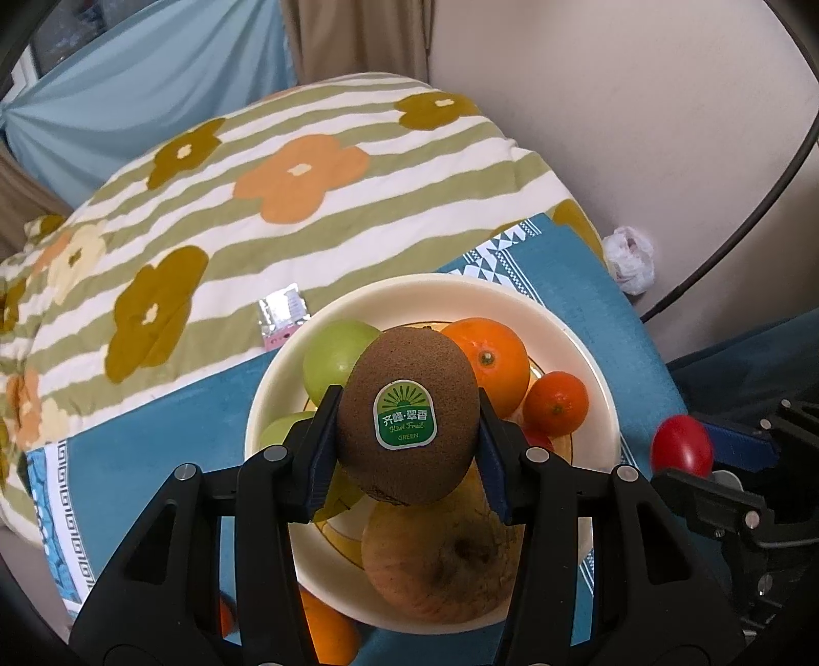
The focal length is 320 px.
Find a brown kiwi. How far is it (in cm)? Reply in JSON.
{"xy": [406, 410], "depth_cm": 8.6}
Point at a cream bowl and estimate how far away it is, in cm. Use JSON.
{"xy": [588, 358], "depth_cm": 15.7}
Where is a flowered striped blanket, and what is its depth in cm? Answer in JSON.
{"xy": [286, 173], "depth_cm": 57.2}
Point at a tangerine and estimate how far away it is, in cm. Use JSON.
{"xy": [555, 404], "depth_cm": 14.5}
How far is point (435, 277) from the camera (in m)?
0.184
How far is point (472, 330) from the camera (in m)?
0.152
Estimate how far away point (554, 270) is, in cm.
22.1
